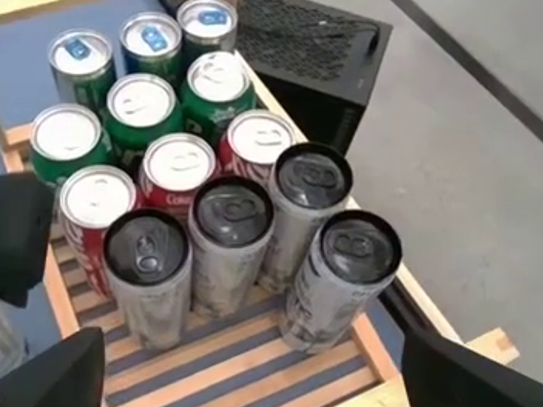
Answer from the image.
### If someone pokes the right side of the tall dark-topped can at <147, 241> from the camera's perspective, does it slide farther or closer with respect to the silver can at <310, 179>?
Farther

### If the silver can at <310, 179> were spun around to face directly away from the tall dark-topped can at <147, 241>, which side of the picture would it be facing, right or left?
Right

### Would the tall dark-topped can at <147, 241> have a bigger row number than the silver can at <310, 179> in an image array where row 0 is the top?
Yes

